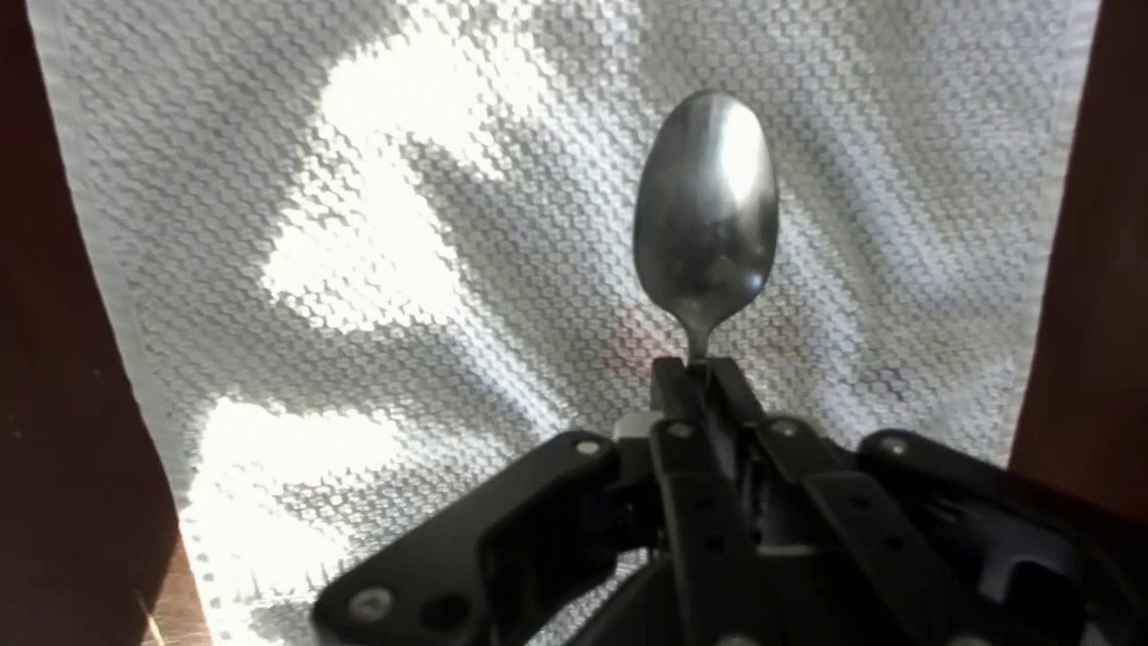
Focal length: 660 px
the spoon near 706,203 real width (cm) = 3
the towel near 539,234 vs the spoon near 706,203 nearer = spoon
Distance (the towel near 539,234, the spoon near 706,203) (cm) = 6
